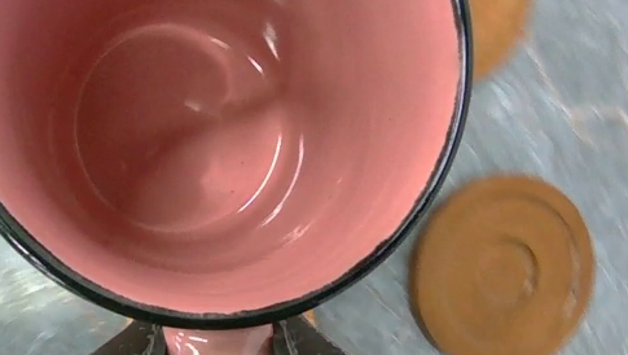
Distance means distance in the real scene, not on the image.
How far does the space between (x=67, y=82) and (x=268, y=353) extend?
7.9 centimetres

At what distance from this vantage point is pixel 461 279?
316 millimetres

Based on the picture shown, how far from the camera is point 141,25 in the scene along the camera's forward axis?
0.459 ft

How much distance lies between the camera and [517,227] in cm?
32.7

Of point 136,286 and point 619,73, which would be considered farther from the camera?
point 619,73

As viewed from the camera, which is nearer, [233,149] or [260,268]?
[260,268]

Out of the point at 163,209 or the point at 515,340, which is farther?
the point at 515,340

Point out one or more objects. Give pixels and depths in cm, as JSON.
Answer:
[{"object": "pink mug", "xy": [201, 122], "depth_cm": 14.8}]

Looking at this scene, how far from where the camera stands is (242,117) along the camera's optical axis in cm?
14.9

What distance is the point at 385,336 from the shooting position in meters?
0.308

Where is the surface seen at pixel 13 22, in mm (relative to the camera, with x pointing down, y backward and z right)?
(-29, -99, -56)

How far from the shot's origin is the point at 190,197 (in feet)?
0.475

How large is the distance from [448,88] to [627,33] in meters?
0.310

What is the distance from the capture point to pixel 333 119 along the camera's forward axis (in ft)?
0.435

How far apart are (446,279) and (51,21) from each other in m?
0.251

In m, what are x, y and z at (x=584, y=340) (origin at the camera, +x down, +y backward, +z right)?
(0.097, -0.350, 0.158)

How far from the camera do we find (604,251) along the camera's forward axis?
0.355 meters

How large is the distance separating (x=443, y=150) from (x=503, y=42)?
0.245 meters
